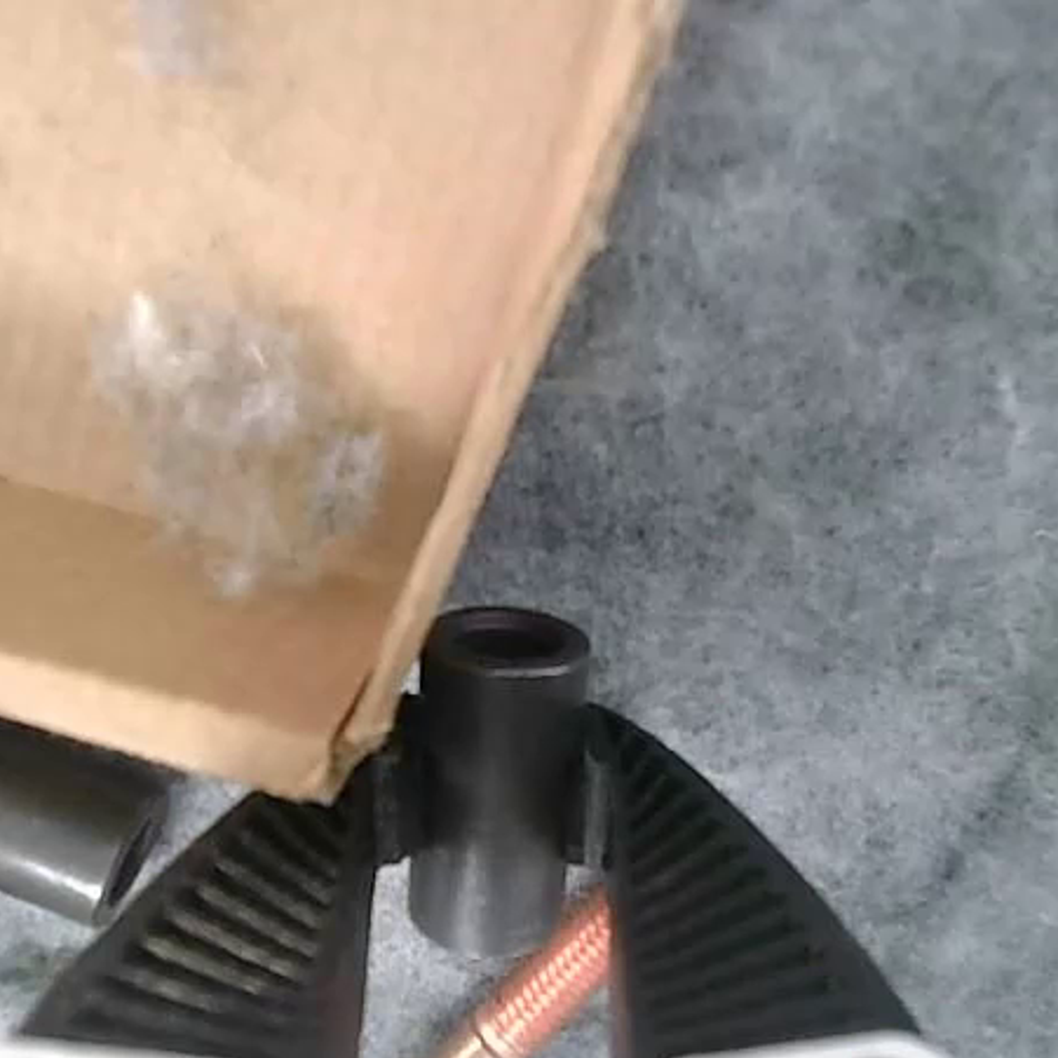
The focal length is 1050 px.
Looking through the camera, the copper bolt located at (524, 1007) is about 13.4 cm away.
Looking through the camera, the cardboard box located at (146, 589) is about 10.4 cm away.
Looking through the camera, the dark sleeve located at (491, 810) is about 11.2 cm away.
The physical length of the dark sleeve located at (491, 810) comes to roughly 3.9 cm.
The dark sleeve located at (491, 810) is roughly 2.1 cm across.
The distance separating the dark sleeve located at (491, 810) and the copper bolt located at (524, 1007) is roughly 3.7 cm.
